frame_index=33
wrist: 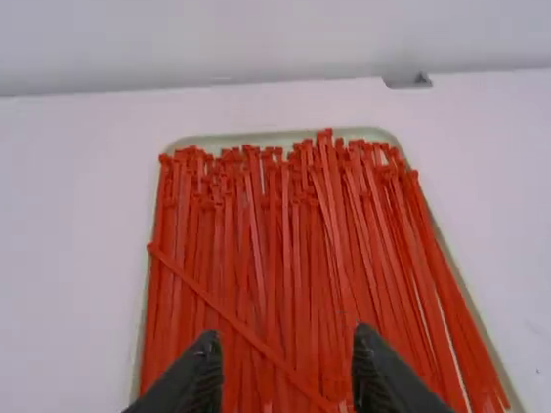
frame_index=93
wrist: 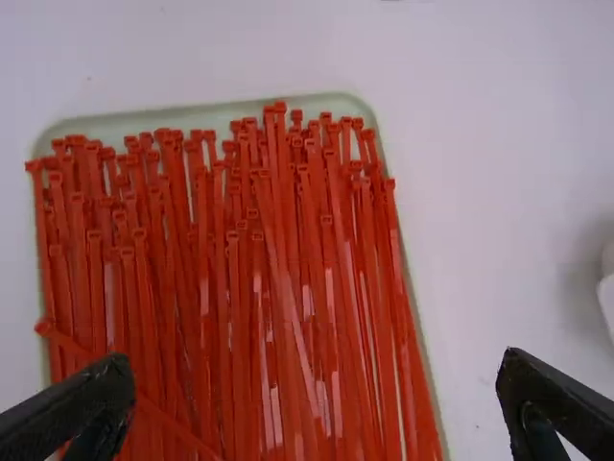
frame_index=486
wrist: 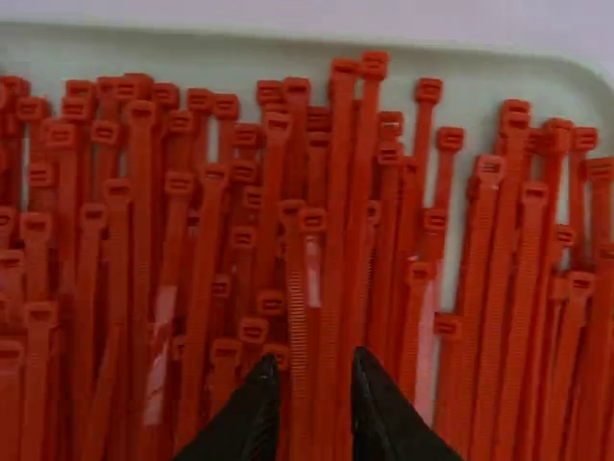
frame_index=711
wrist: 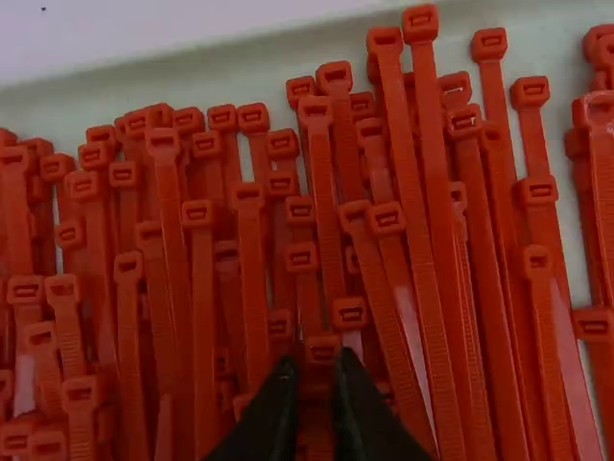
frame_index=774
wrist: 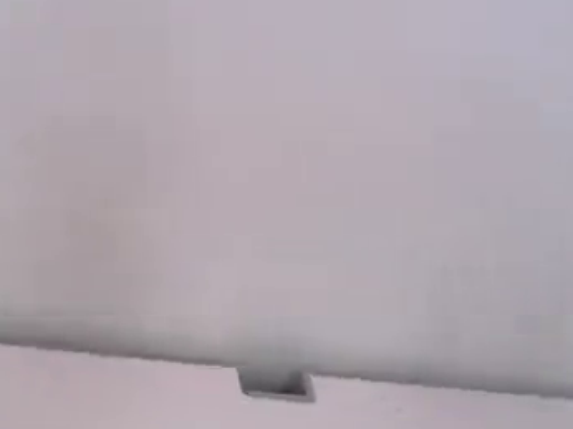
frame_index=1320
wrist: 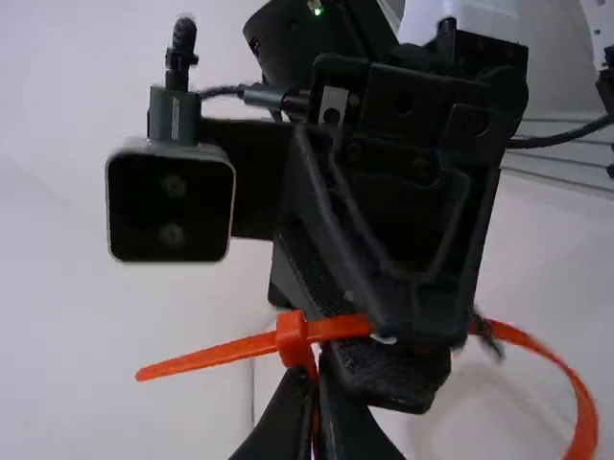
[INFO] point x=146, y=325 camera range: 0.724 m
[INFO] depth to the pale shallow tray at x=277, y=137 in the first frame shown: 0.437 m
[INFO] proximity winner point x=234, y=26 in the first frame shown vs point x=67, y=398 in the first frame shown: point x=67, y=398 in the first frame shown
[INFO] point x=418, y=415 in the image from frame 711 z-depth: 0.090 m
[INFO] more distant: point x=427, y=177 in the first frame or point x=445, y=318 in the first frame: point x=427, y=177 in the first frame
